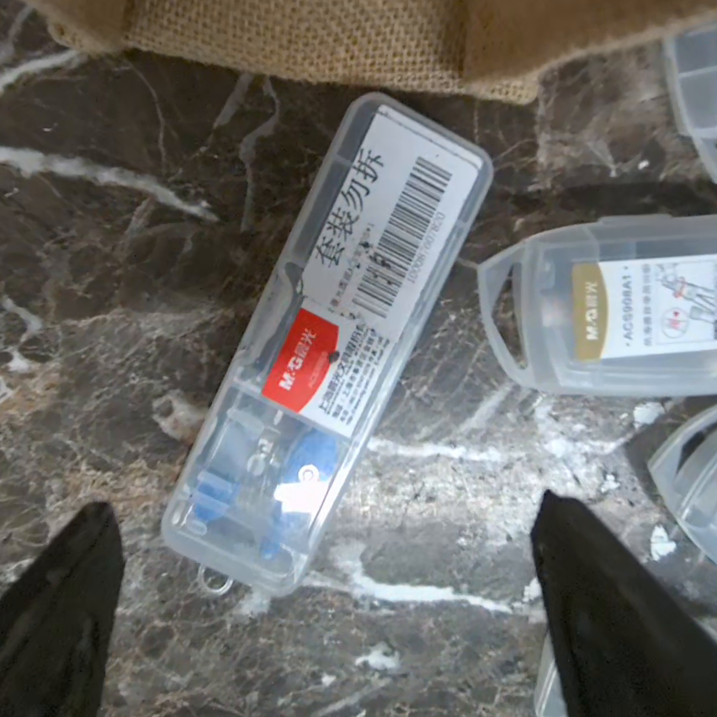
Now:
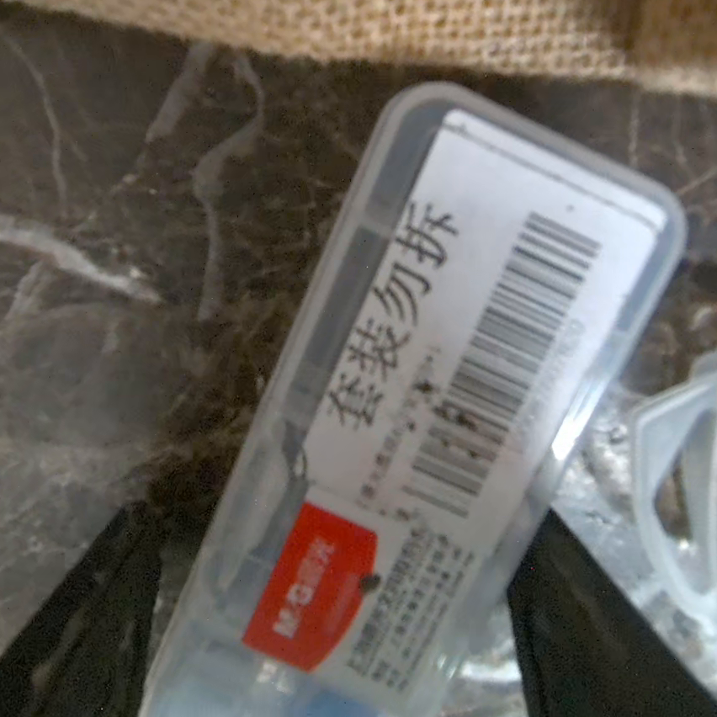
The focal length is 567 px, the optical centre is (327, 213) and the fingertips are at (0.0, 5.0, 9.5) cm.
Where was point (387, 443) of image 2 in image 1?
[345, 275]
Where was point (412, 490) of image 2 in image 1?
[357, 302]
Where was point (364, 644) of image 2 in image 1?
[329, 394]
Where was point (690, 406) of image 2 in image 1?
[507, 260]
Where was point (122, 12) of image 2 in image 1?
[210, 57]
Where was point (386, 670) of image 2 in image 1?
[340, 410]
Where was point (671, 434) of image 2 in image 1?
[498, 276]
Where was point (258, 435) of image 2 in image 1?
[279, 275]
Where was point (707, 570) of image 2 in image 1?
[521, 352]
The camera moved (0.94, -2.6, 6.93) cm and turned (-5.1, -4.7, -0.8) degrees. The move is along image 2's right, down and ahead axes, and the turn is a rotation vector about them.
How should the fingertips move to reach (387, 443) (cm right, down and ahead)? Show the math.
Match in image 1: (345, 275)
Lens distortion: small
Corrected for the turn = (345, 275) rotated by (5.1, 4.7, 0.8) degrees = (391, 225)
Parallax in y = 225 - 443 = -218 px
Pixels from centre = 225 - 213 = 12 px
Depth = (focal length * move down - pixels from centre * move ahead) / parallax = (567 * (-2.6) - 12 * 6.93) / (-218) = (-1474.2 - 83.16) / (-218) = -1557.36 / (-218) = 7.1 cm
Right of the camera ~ 0.7 cm
Down from the camera ~ 2.7 cm
Offset = (right, down, depth) - fingertips = (0.7, 2.7, 7.1) - (0.0, 5.0, 9.5) = (0.7, -2.3, -2.4) cm
Is that point where the fingertips would close? no
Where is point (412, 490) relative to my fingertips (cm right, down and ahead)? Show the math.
Match in image 1: (357, 302)
Lens distortion: small
Corrected for the turn = (357, 302) rotated by (5.1, 4.7, 0.8) degrees = (403, 252)
Parallax in y = 252 - 490 = -238 px
Pixels from centre = 252 - 213 = 39 px
Depth = (focal length * move down - pixels from centre * move ahead) / parallax = (567 * (-2.6) - 39 * 6.93) / (-238) = (-1474.2 - 270.27) / (-238) = -1744.47 / (-238) = 7.3 cm
Right of the camera ~ 1.1 cm
Down from the camera ~ 3.3 cm
Offset = (right, down, depth) - fingertips = (1.1, 3.3, 7.3) - (0.0, 5.0, 9.5) = (1.1, -1.7, -2.2) cm
Is that point where the fingertips would close? no
